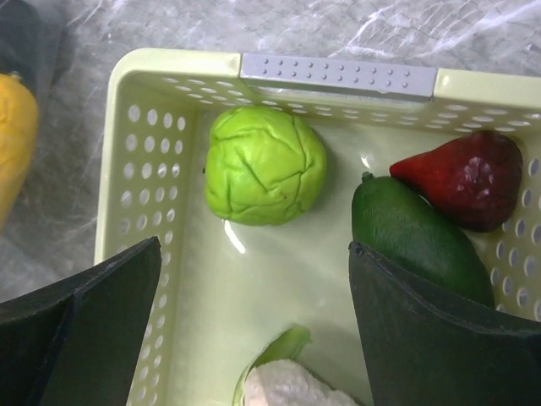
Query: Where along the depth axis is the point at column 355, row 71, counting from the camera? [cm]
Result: 14.6 centimetres
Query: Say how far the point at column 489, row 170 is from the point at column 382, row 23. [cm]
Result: 11.0 centimetres
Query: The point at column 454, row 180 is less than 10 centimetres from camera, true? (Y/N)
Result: N
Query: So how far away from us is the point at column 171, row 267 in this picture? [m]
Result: 0.247 metres
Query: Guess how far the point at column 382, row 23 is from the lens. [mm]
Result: 219 millimetres
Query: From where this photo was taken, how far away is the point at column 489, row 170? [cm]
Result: 17.1 centimetres
